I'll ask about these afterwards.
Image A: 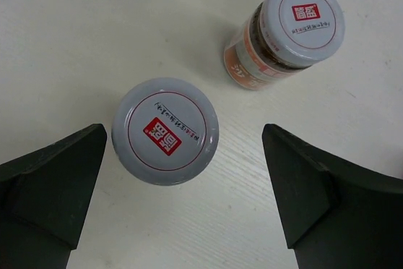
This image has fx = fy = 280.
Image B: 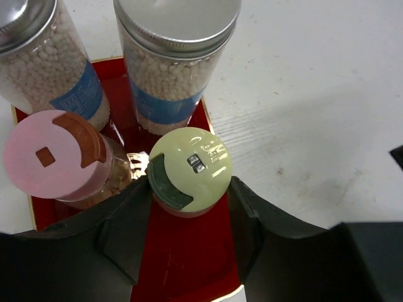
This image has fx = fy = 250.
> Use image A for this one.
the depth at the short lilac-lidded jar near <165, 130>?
The depth is 15.7 cm.
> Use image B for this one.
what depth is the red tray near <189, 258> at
Looks like 22.9 cm.
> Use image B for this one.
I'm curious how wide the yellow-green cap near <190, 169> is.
It measures about 4.6 cm.
